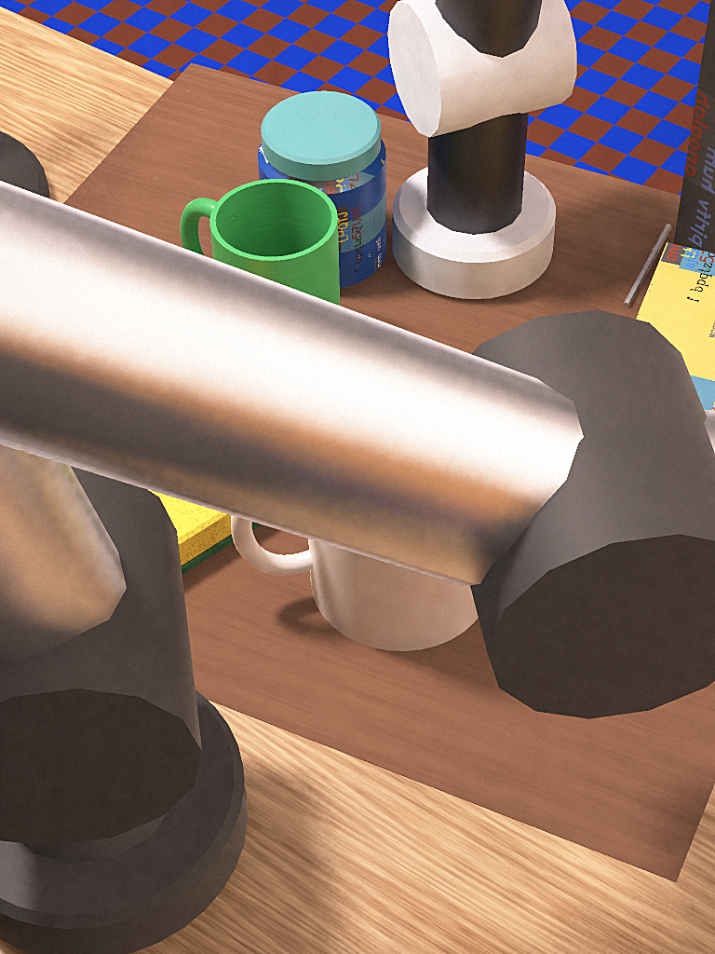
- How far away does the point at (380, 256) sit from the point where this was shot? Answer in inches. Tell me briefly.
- Looks like 40.4 inches.
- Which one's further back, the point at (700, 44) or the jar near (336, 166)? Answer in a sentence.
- I think the point at (700, 44).
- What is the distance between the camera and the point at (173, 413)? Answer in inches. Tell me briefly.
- Around 21.5 inches.
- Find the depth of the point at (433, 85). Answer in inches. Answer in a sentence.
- It's about 36.1 inches away.
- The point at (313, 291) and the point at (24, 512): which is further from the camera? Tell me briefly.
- The point at (313, 291).
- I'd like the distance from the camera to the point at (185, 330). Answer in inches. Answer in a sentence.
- Its depth is about 21.5 inches.
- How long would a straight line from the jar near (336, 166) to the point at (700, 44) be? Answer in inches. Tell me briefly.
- About 65.0 inches.
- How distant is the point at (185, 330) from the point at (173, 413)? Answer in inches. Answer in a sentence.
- They're about 1.0 inches apart.
